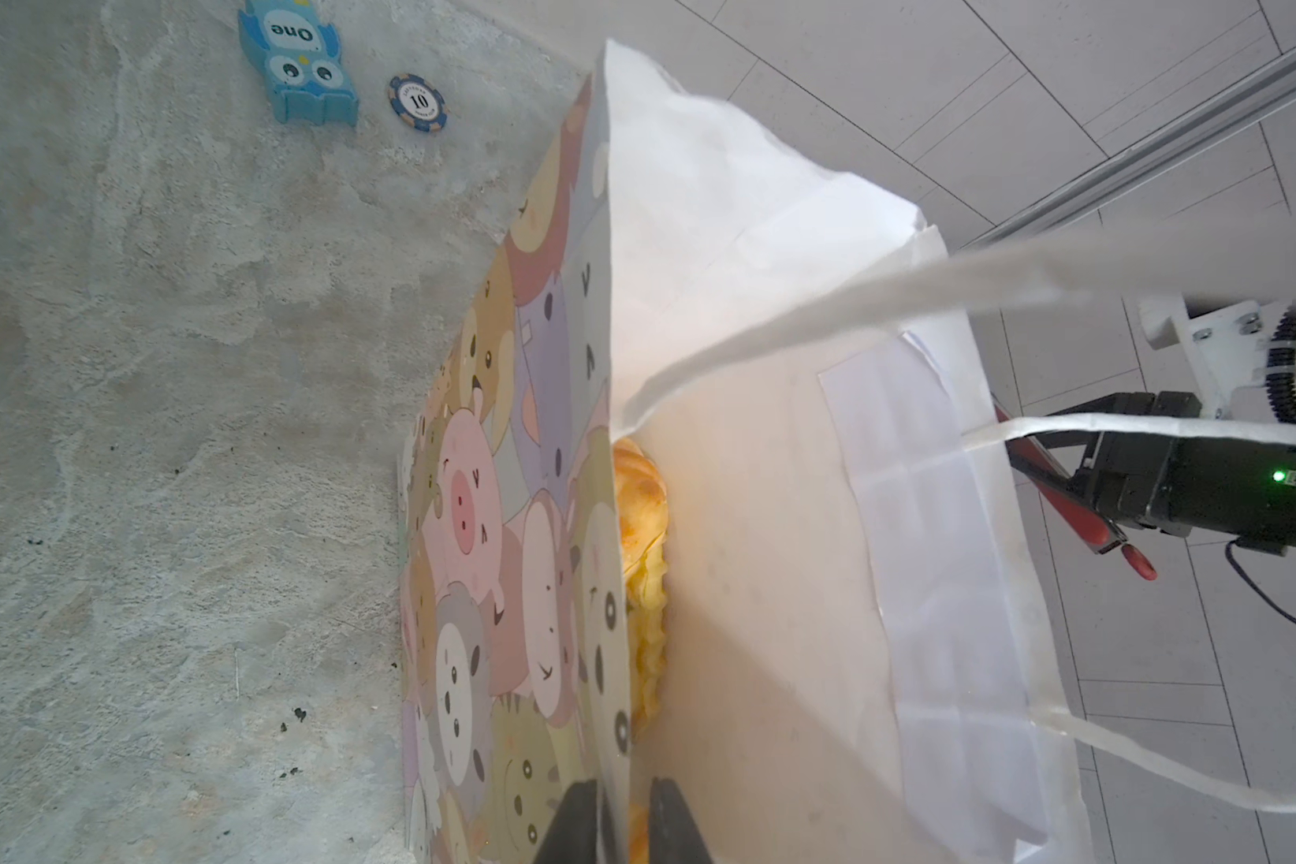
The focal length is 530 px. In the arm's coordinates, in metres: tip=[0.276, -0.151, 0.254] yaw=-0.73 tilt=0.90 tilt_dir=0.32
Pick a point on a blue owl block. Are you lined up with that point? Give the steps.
Blue owl block: at (288, 44)
Where the gripper would land if it went straight down: (522, 758)
Gap right in the image ≈ -0.100 m
Gap up in the image ≈ 0.355 m
Image right, in the arm's axes = (cos(yaw), sin(yaw)) = (cos(-0.73), sin(-0.73)) = (0.745, -0.667)
Image up, in the arm's axes = (-sin(yaw), cos(yaw)) = (0.667, 0.745)
Move = gap right · image right + gap up · image up = -0.100 · (0.745, -0.667) + 0.355 · (0.667, 0.745) = (0.162, 0.331) m
Goal = tip + move = (0.276, -0.151) + (0.162, 0.331) = (0.438, 0.180) m
Length of the move = √(0.162² + 0.331²) = 0.369 m
Lined up (within 0.02 m)? 0.369 ≥ 0.02, so no
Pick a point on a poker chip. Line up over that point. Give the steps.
Poker chip: at (415, 96)
Where the gripper would land if it went straight down: (522, 758)
Gap right in the image ≈ -0.029 m
Gap up in the image ≈ 0.376 m
Image right, in the arm's axes = (cos(yaw), sin(yaw)) = (cos(-0.73), sin(-0.73)) = (0.745, -0.667)
Image up, in the arm's axes = (-sin(yaw), cos(yaw)) = (0.667, 0.745)
Move = gap right · image right + gap up · image up = -0.029 · (0.745, -0.667) + 0.376 · (0.667, 0.745) = (0.229, 0.299) m
Goal = tip + move = (0.276, -0.151) + (0.229, 0.299) = (0.505, 0.148) m
Length of the move = √(0.229² + 0.299²) = 0.377 m
Lined up before the move (within 0.02 m)? 0.377 ≥ 0.02, so no
